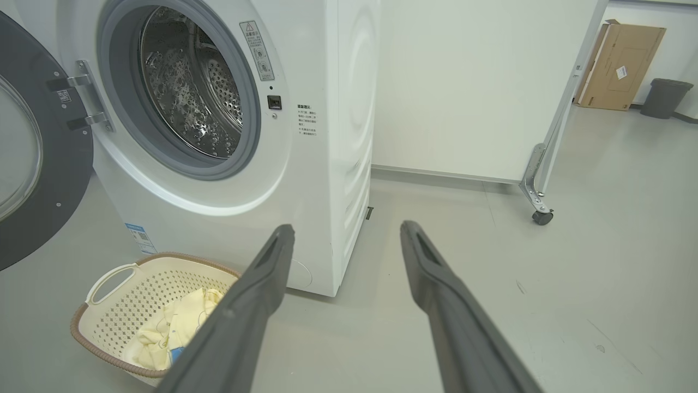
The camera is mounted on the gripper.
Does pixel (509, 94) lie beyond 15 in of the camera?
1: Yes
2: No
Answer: 1
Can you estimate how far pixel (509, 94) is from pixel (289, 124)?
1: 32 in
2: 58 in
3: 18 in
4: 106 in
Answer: 1
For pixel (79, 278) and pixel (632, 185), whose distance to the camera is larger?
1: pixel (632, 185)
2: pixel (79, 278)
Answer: 1
